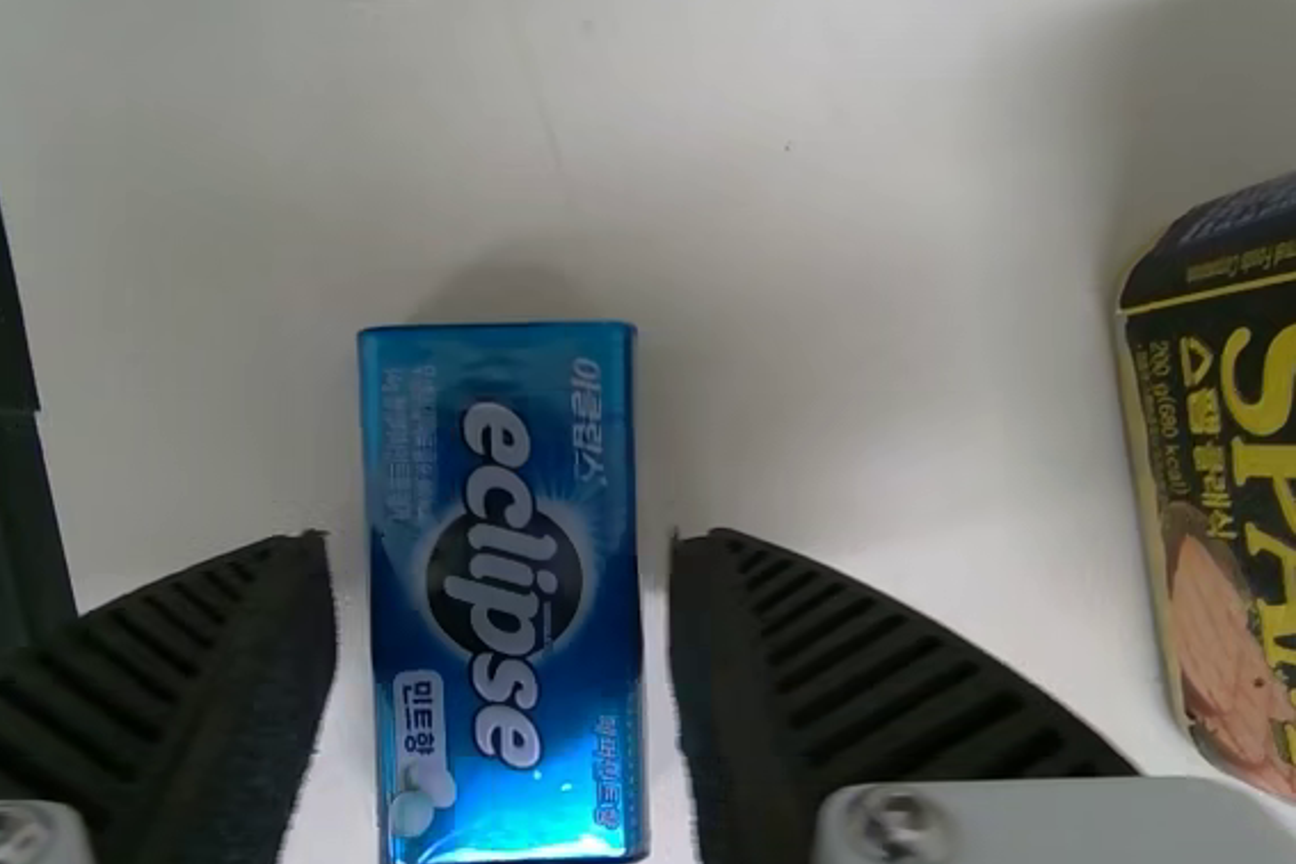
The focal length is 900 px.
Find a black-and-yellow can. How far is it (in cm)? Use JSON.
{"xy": [1228, 490], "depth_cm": 12.7}
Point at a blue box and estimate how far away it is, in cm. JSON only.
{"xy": [513, 604], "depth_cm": 10.7}
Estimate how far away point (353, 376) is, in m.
0.143
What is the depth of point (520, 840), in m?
0.108
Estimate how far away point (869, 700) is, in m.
0.081
